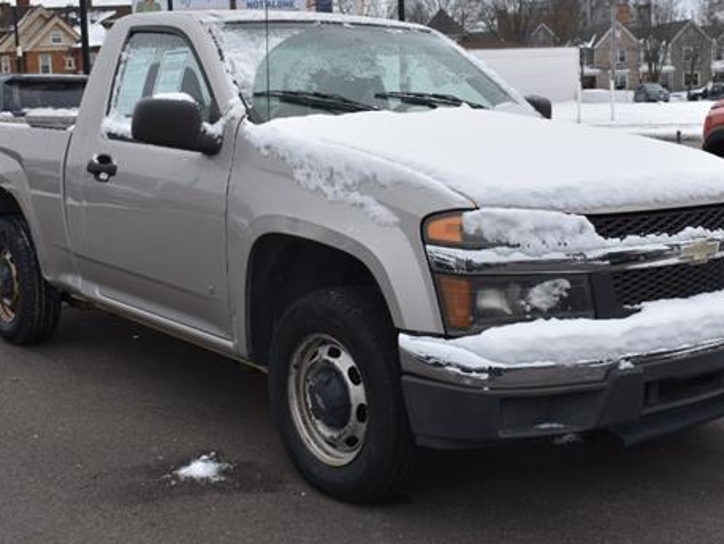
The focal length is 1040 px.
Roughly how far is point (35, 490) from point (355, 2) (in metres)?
16.3

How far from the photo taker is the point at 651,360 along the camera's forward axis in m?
3.37

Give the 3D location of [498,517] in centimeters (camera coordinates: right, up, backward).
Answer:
(49, -88, -374)

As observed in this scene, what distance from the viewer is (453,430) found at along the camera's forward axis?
10.9ft

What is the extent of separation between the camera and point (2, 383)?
564 centimetres

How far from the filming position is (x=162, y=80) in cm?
490

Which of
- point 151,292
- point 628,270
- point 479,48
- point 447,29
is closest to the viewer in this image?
point 628,270

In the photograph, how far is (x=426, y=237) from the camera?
3.36m

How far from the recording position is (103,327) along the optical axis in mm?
6867

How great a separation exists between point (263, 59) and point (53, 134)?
5.27 feet

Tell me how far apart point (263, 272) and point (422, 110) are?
1050mm

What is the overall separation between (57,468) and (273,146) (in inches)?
64.0

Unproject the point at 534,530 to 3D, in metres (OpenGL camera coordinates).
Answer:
(0.60, -0.89, -3.63)

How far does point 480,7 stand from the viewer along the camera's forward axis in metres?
76.0

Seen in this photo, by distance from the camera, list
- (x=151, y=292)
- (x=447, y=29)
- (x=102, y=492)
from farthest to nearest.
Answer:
1. (x=447, y=29)
2. (x=151, y=292)
3. (x=102, y=492)

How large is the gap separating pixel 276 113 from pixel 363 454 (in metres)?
1.47

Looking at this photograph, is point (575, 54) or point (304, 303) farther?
point (575, 54)

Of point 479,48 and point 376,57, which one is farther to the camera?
point 479,48

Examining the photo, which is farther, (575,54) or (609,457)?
(575,54)

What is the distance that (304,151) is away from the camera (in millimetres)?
3856

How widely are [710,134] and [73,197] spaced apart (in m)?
5.50

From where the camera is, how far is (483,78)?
17.0 ft

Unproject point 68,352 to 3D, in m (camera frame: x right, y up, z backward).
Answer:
(-1.75, -0.48, -6.22)
